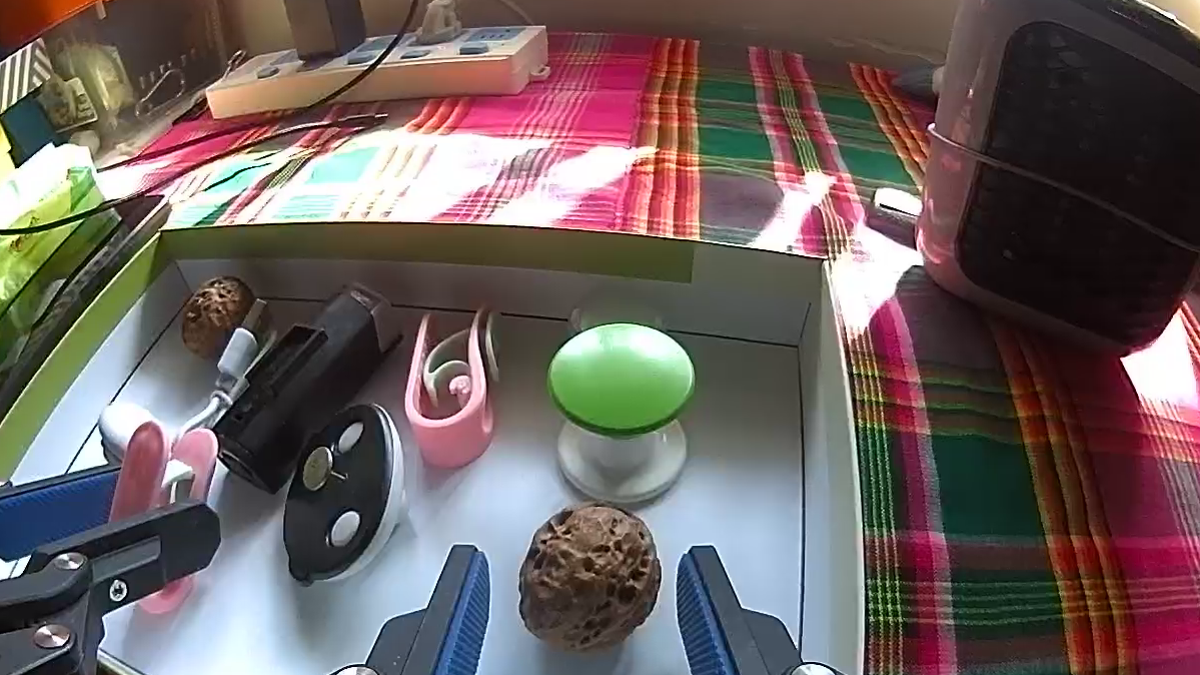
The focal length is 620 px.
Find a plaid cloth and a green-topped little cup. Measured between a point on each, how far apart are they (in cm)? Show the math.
Plaid cloth: pixel (1095, 543), depth ≈ 13.3 cm
Green-topped little cup: pixel (623, 381), depth ≈ 13.7 cm
Gap in the image plane ≈ 15.3 cm
Depth gap = 13.7 - 13.3 = 0.4 cm
Distance = √(gap in the image plane² + depth gap²) = √(15.3² + 0.4²) = 15.3 cm
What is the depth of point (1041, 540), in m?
0.137
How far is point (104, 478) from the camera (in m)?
0.134
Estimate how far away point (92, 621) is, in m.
0.083
